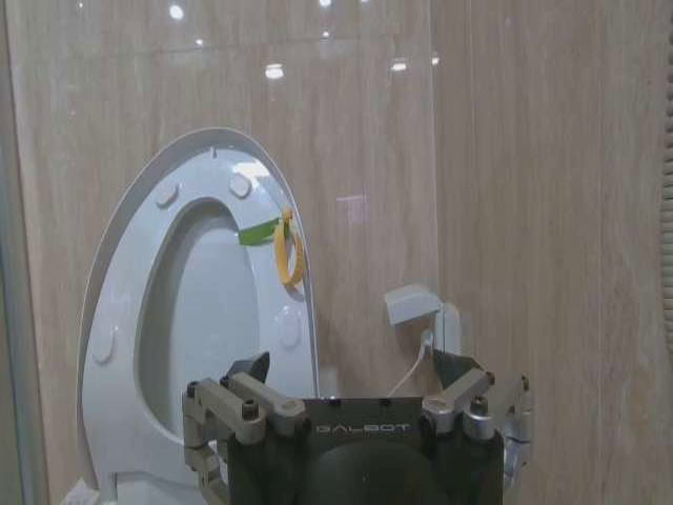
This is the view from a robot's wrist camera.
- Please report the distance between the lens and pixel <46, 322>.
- approximately 84.7 cm
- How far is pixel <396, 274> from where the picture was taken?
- approximately 86.2 cm
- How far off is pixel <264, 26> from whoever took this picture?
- approximately 85.8 cm
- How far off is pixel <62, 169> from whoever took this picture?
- approximately 85.5 cm
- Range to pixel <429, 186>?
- approximately 86.3 cm
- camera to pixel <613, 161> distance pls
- approximately 32.5 cm
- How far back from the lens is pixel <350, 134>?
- approximately 86.7 cm
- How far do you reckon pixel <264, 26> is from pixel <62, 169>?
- approximately 59.0 cm
